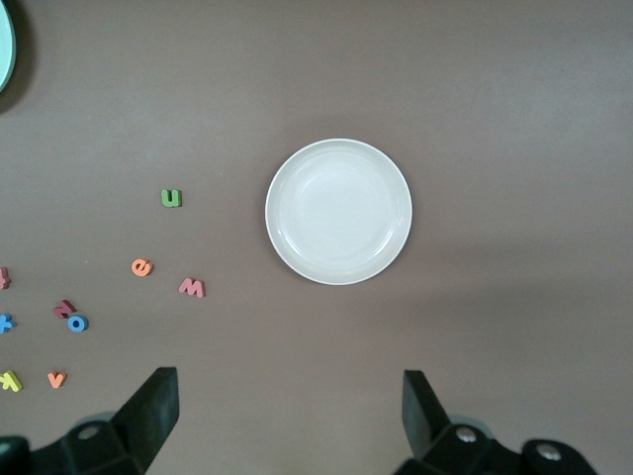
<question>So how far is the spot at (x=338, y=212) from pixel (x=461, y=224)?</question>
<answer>17.5 cm</answer>
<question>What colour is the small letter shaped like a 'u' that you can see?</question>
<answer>Green</answer>
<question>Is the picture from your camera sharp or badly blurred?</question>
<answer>Fairly sharp</answer>
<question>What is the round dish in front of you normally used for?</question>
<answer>It is normally used for serving or eating food.</answer>
